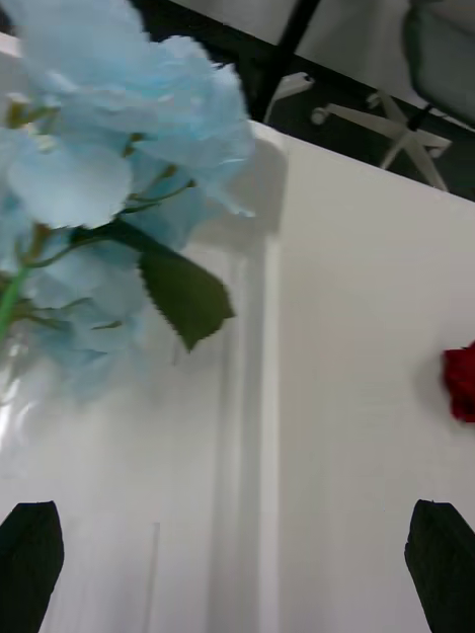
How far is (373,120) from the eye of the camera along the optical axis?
1682 millimetres

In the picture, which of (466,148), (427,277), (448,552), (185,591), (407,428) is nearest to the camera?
(448,552)

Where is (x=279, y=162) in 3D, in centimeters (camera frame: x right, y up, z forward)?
(2.9, 10.6, 27.2)

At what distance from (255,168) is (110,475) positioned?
22.3 cm

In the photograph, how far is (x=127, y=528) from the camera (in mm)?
238

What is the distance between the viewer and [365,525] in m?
0.296

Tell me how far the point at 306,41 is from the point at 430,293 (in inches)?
71.93

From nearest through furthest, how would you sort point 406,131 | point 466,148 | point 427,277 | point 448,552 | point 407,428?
point 448,552, point 407,428, point 427,277, point 406,131, point 466,148

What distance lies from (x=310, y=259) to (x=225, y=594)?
0.280 meters

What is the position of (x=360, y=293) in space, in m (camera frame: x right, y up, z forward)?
(0.120, 0.023, 0.390)

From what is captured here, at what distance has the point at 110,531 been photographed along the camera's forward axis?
9.23 inches

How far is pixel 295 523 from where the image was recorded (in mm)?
279

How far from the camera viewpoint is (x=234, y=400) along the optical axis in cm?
30.0

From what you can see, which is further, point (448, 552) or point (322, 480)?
point (322, 480)

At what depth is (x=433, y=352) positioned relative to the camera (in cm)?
39.1

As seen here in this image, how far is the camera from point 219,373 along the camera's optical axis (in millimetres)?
303

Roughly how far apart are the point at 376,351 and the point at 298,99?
1.681m

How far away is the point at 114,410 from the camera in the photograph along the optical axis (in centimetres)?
26.3

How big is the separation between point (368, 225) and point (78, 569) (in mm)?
399

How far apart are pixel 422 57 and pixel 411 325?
1266mm

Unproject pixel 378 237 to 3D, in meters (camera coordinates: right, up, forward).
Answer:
(0.153, 0.086, 0.432)

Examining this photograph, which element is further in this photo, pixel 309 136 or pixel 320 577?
pixel 309 136

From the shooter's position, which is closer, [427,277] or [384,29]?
[427,277]
